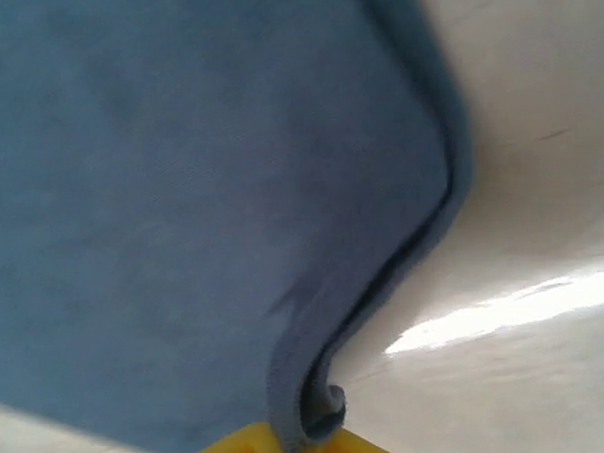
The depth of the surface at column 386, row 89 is 10.0 centimeters.
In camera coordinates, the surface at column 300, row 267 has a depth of 12.9 centimeters.
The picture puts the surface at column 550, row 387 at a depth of 11.2 centimeters.
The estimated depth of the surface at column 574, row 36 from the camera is 8.4 centimeters.
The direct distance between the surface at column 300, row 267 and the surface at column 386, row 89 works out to 4.8 centimeters.
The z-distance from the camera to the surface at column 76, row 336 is 19.2 centimeters.
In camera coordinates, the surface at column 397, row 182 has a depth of 10.7 centimeters.
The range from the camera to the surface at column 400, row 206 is 10.9 centimeters.
